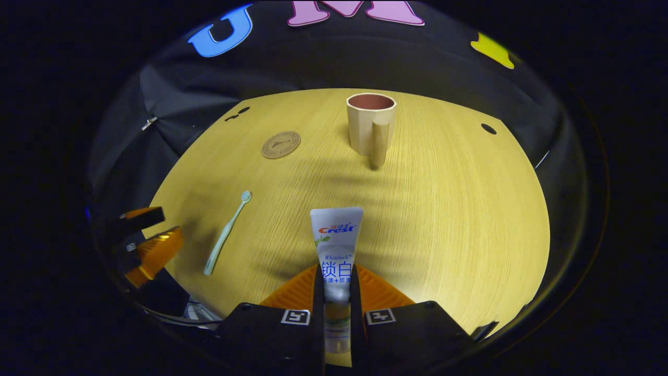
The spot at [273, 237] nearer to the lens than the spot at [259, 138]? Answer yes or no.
yes
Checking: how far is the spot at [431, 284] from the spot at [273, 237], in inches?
Just about 9in.
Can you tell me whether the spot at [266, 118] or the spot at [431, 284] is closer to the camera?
The closer one is the spot at [431, 284].
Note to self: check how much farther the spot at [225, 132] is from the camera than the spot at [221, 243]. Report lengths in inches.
It's 9in farther away.
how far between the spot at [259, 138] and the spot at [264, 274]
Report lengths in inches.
Approximately 14in.
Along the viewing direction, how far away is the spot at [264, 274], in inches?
The depth is 8in.
